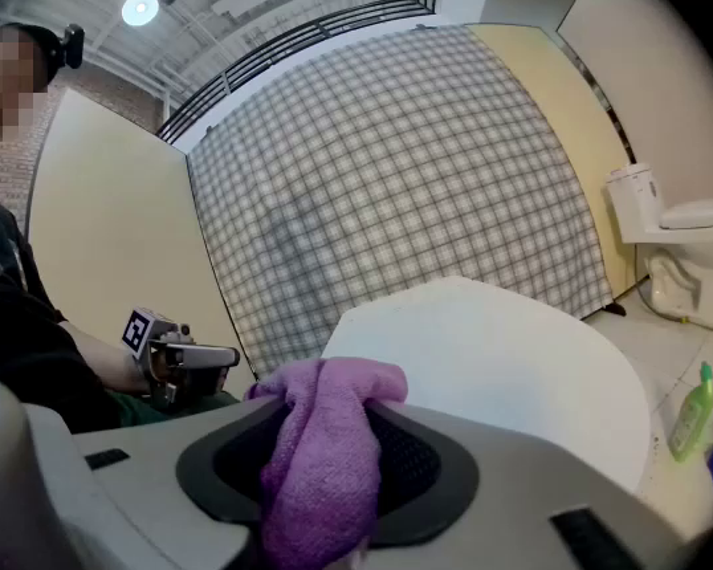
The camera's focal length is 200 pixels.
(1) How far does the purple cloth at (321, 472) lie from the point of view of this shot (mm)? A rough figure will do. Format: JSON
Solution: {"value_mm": 59}
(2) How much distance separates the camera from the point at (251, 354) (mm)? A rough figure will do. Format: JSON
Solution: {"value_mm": 981}
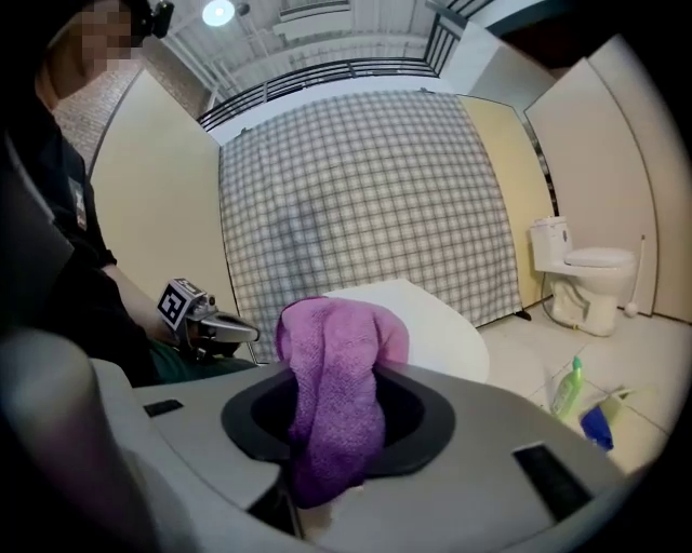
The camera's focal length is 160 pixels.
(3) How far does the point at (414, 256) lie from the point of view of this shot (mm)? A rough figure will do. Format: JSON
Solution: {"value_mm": 865}
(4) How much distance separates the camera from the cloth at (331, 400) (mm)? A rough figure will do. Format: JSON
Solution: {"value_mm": 79}
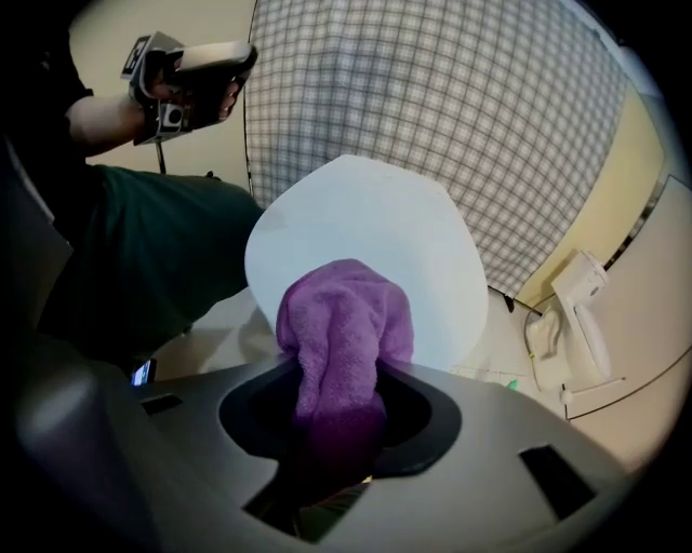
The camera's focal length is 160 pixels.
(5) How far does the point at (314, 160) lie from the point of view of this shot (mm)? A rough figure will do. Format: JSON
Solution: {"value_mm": 720}
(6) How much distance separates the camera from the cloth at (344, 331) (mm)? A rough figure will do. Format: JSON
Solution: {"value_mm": 86}
